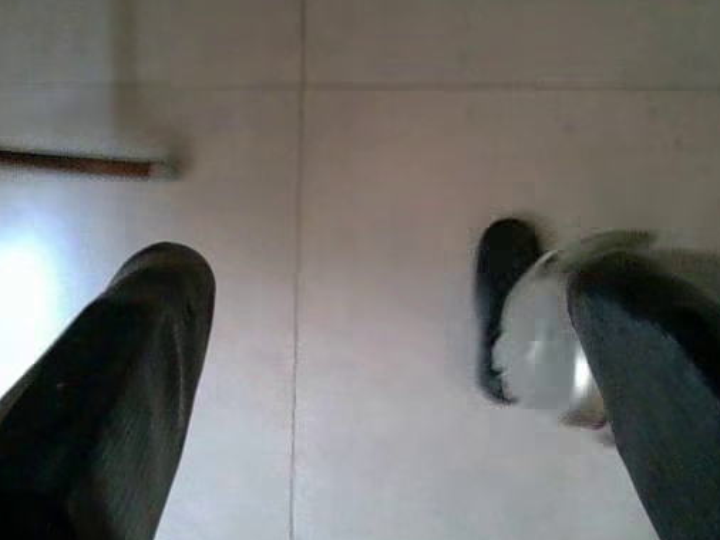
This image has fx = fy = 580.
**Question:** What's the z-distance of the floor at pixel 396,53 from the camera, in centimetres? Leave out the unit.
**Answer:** 61.1

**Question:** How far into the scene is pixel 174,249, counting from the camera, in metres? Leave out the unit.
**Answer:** 0.096

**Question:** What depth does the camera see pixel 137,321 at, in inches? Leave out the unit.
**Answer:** 2.8

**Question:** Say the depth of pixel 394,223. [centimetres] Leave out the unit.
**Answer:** 64.3

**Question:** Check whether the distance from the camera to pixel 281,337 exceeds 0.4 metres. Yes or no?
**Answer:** yes

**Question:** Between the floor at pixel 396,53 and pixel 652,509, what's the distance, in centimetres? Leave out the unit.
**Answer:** 59.3

